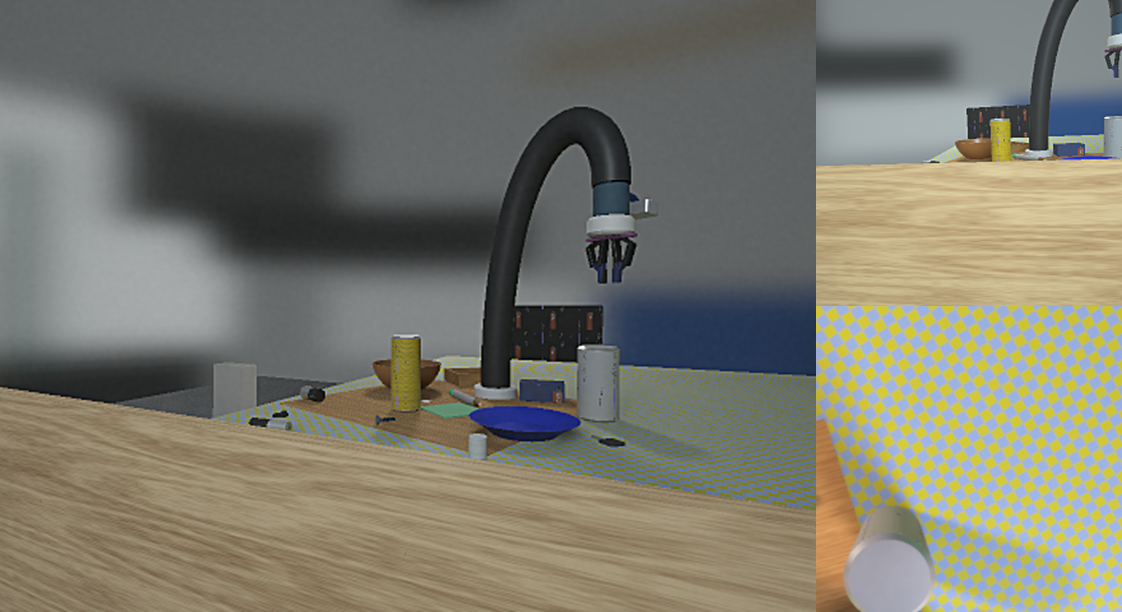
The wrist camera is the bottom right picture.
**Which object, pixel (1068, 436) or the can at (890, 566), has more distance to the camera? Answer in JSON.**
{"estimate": "pixel (1068, 436)"}

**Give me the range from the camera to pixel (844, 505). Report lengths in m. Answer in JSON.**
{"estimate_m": 0.328}

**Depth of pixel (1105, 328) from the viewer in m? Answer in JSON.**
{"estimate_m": 0.381}

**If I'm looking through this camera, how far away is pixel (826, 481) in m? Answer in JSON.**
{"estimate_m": 0.323}

